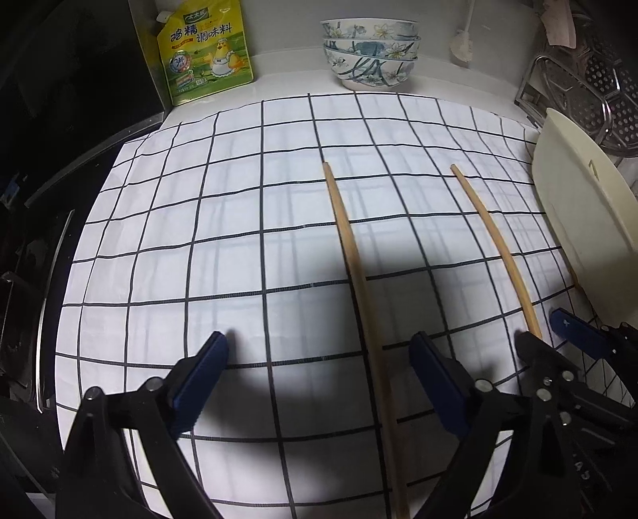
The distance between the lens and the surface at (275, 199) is 16.0 cm.
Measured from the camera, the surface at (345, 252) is 14.0 cm away.
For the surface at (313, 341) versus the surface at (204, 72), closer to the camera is the surface at (313, 341).
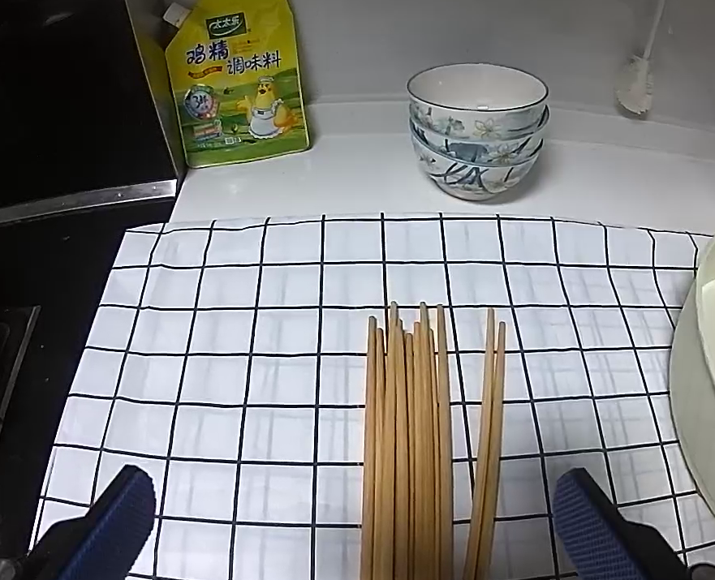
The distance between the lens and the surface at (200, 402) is 31.5 cm.
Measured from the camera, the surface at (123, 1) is 31.5 cm away.
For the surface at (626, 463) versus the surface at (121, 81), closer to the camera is the surface at (626, 463).
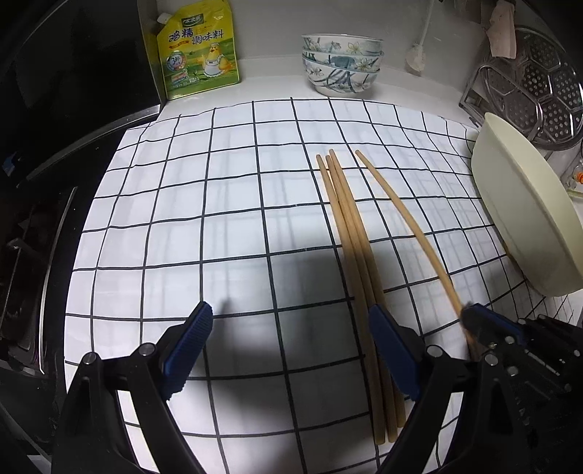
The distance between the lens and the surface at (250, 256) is 15.2 cm.
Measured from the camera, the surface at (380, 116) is 24.1 cm away.
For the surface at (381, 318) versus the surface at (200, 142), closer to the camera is the surface at (381, 318).
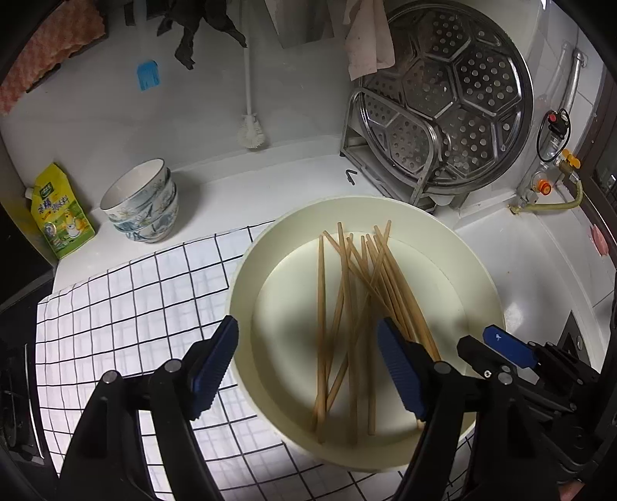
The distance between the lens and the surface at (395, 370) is 8.8 cm.
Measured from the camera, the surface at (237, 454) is 17.6 cm away.
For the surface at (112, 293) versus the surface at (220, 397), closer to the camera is the surface at (220, 397).
